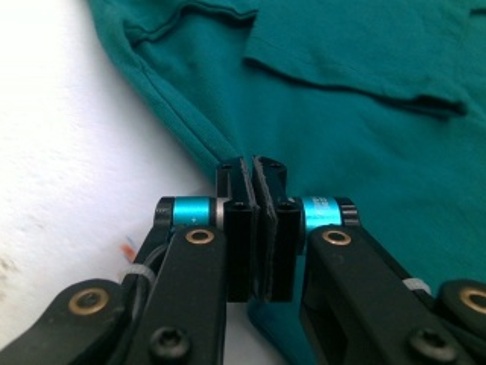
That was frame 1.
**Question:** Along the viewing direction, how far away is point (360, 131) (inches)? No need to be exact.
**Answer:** 5

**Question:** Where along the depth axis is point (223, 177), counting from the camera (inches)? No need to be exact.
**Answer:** 4

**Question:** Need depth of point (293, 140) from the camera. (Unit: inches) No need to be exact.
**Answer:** 5

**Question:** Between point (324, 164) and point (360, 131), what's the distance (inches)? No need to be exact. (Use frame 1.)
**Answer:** 1

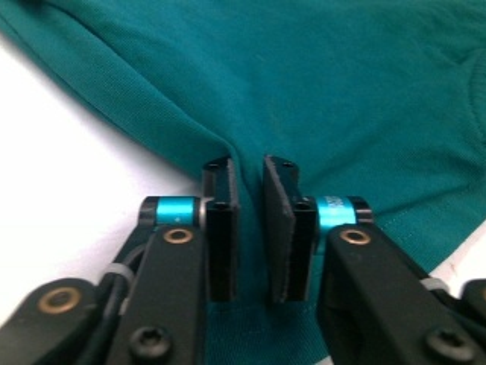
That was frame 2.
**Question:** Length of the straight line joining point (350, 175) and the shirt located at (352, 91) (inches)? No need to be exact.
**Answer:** 2

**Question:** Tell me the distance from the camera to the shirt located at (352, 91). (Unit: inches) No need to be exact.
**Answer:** 6

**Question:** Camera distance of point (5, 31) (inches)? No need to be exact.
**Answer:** 5

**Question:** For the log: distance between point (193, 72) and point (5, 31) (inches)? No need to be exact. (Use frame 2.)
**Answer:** 3

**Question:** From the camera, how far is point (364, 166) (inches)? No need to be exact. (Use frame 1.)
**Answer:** 5

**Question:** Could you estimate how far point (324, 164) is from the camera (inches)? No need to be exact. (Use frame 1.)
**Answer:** 5

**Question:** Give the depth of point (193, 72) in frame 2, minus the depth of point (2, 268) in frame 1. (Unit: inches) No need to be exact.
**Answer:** 1

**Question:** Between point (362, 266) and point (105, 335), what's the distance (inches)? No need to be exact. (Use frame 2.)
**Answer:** 2

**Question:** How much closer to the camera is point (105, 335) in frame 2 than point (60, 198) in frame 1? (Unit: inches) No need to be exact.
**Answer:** 2

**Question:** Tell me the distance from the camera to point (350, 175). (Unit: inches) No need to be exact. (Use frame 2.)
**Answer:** 5

